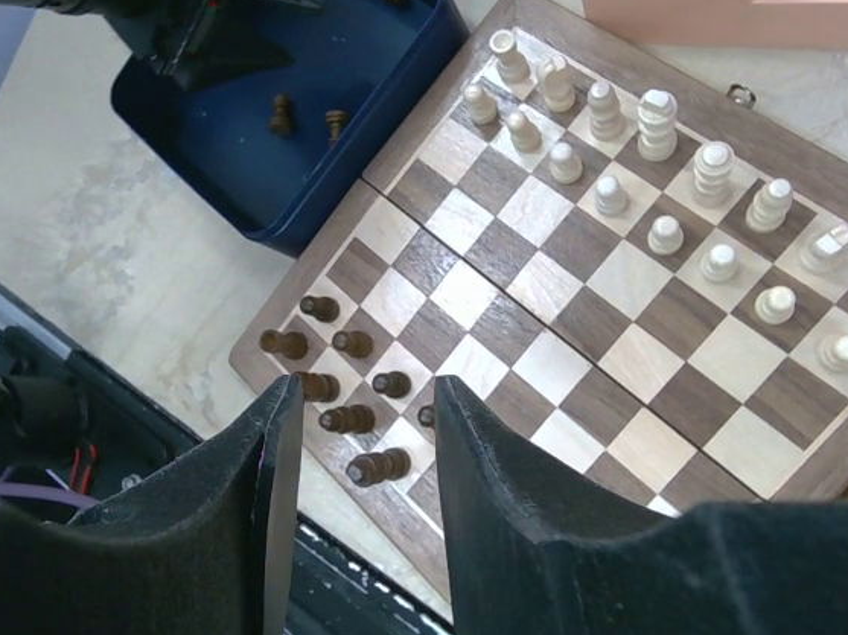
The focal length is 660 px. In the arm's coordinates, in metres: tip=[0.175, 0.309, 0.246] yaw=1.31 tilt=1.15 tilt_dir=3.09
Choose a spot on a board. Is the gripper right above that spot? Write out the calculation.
Board: at (507, 288)
Where the gripper would land: (545, 426)
Gap right in the image ≈ -0.015 m
Gap up in the image ≈ 0.073 m
Image right, in the arm's axes = (cos(yaw), sin(yaw)) = (cos(1.31), sin(1.31)) = (0.258, 0.966)
Image up, in the arm's axes = (-sin(yaw), cos(yaw)) = (-0.966, 0.258)
Move = gap right * image right + gap up * image up = -0.015 * (0.258, 0.966) + 0.073 * (-0.966, 0.258) = (-0.074, 0.004) m
New position = tip + move = (0.175, 0.309) + (-0.074, 0.004) = (0.101, 0.313) m
Length of the move = sqrt((-0.074)^2 + 0.004^2) = 0.074 m
Lined up (within 0.02 m)? 0.074 >= 0.02, so no
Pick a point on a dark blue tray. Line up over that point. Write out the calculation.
Dark blue tray: at (373, 51)
Where the gripper would land: (545, 426)
Gap right in the image ≈ -0.100 m
Gap up in the image ≈ 0.248 m
Image right, in the arm's axes = (cos(yaw), sin(yaw)) = (cos(1.31), sin(1.31)) = (0.258, 0.966)
Image up, in the arm's axes = (-sin(yaw), cos(yaw)) = (-0.966, 0.258)
Move = gap right * image right + gap up * image up = -0.100 * (0.258, 0.966) + 0.248 * (-0.966, 0.258) = (-0.265, -0.033) m
New position = tip + move = (0.175, 0.309) + (-0.265, -0.033) = (-0.090, 0.276) m
Length of the move = sqrt((-0.265)^2 + (-0.033)^2) = 0.267 m
Already lined up (within 0.02 m)? 0.267 >= 0.02, so no
